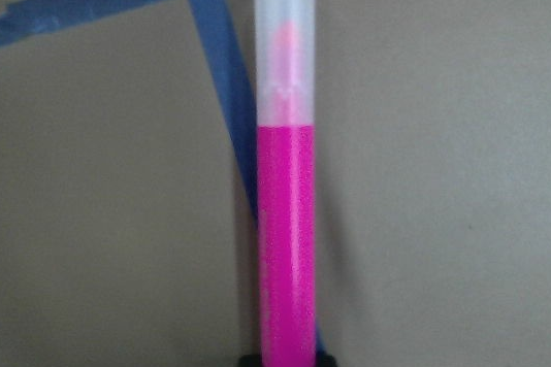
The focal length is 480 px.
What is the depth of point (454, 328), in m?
0.153
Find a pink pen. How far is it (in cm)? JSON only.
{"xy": [285, 0], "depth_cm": 12.0}
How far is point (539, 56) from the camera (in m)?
0.137
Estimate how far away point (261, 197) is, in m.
0.133
